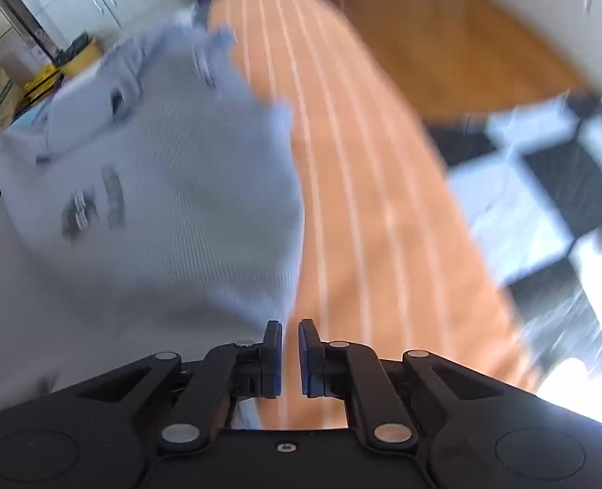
- Say which is more distant from the camera: pixel (567, 369) or pixel (411, 26).
- pixel (411, 26)
- Say which is more distant from the camera: pixel (534, 185) or pixel (387, 53).
- pixel (387, 53)
- Say which is more distant from the camera: pixel (474, 0) or pixel (308, 40).
- pixel (474, 0)
- Pixel (567, 369) is how far from pixel (308, 40)? Round it.
- approx. 27 inches
